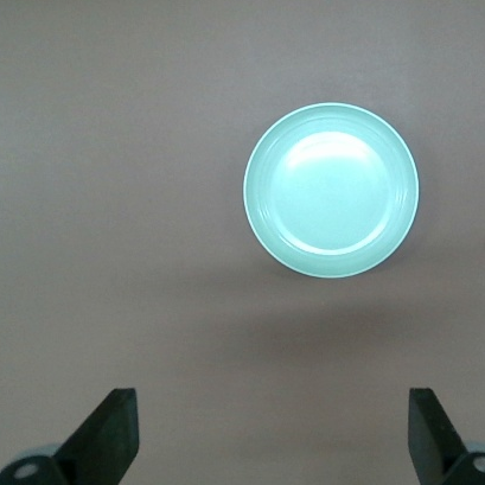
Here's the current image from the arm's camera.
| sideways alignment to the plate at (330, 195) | right: 41 millimetres |
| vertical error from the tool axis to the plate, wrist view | up: 64 millimetres |
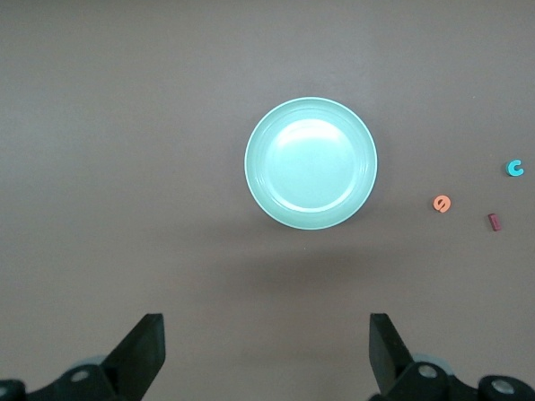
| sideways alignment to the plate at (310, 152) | right: 41 millimetres |
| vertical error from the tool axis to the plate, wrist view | up: 87 millimetres |
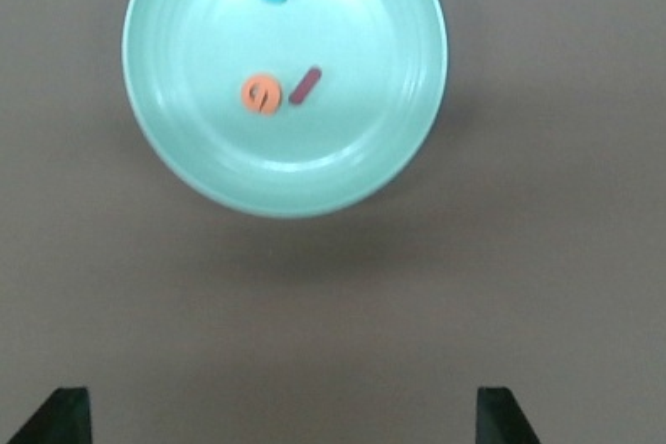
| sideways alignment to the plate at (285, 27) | left: 16 millimetres |
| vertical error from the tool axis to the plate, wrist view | up: 119 millimetres |
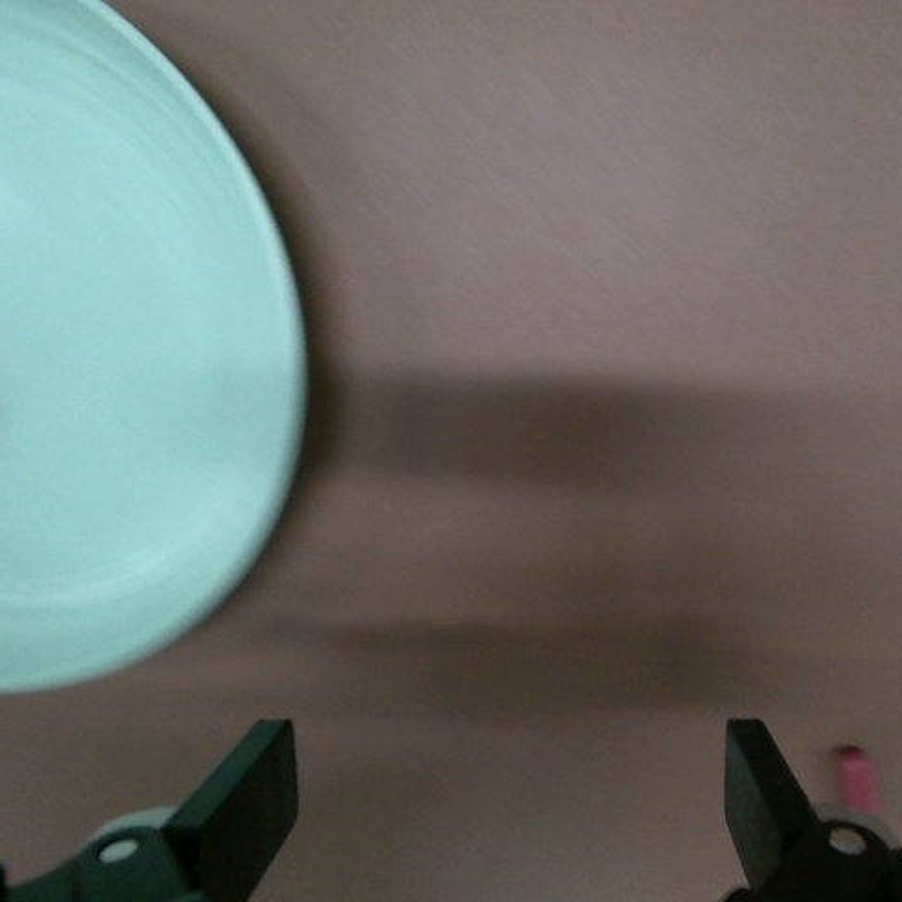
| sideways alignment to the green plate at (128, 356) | left: 114 millimetres |
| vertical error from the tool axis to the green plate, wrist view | up: 88 millimetres |
